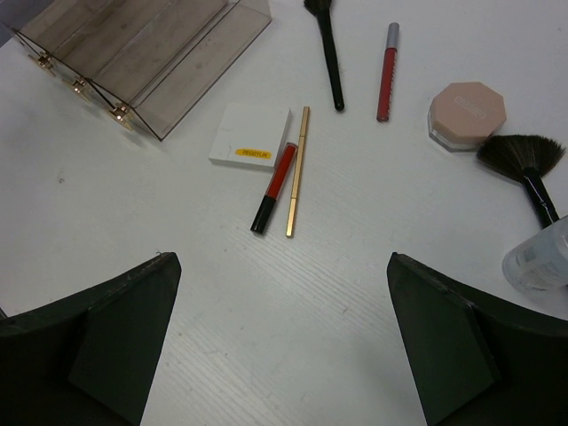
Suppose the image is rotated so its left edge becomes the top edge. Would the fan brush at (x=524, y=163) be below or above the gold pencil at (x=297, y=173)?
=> Below.
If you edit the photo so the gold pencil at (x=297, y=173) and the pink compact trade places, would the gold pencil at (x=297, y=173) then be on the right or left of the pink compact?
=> Right.
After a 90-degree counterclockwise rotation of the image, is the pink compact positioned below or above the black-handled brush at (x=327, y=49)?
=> Above.
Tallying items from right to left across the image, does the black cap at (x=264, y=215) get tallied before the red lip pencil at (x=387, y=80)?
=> No.
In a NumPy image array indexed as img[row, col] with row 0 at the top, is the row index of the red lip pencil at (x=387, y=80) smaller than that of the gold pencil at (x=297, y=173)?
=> Yes.
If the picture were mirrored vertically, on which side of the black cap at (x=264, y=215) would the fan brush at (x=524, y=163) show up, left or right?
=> Right.
